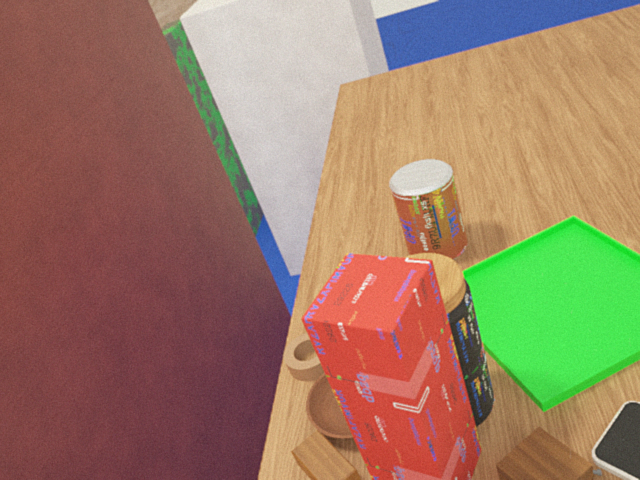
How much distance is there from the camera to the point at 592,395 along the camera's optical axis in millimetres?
515

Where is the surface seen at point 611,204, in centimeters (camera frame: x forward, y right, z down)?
(71.4, 34.9, -4.3)

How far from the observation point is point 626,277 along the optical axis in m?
0.609

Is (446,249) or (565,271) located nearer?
(565,271)

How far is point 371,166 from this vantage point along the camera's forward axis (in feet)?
3.220

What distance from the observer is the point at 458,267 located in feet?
1.541

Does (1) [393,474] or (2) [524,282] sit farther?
(2) [524,282]

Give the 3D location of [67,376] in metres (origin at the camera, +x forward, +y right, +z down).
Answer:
(0.839, -0.356, 0.192)

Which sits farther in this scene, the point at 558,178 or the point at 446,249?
the point at 558,178

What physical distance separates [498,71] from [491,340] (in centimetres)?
70.4

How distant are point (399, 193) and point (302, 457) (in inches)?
12.04

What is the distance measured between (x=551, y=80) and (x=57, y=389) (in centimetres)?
92.6

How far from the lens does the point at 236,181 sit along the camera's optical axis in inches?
96.19

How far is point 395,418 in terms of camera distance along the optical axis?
408mm

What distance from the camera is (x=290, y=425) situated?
1.941 feet

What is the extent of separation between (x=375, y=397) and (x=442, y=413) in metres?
0.056

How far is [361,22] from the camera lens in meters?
1.798
